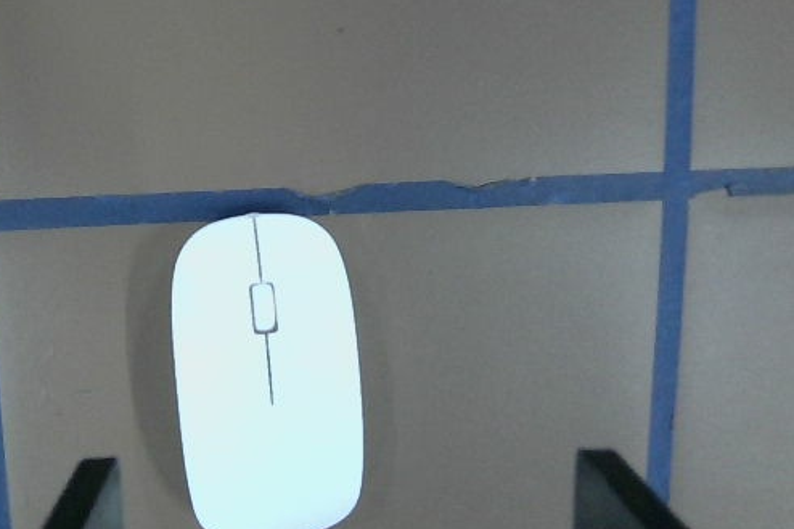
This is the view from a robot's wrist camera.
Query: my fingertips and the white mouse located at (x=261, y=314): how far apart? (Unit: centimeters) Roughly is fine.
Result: 8 cm.
